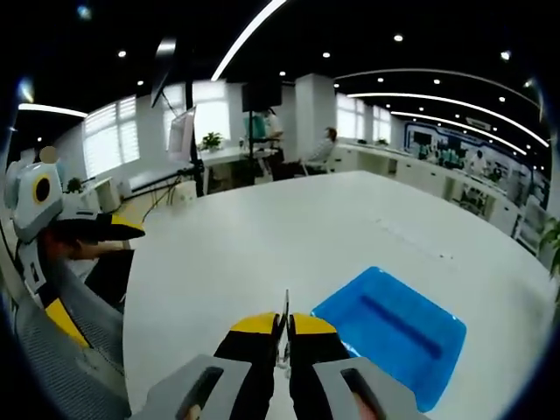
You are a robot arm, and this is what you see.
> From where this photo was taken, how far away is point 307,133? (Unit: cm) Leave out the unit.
386.9
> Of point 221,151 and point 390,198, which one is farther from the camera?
point 221,151
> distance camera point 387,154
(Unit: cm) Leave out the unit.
261.8
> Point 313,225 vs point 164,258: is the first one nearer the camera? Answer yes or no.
no
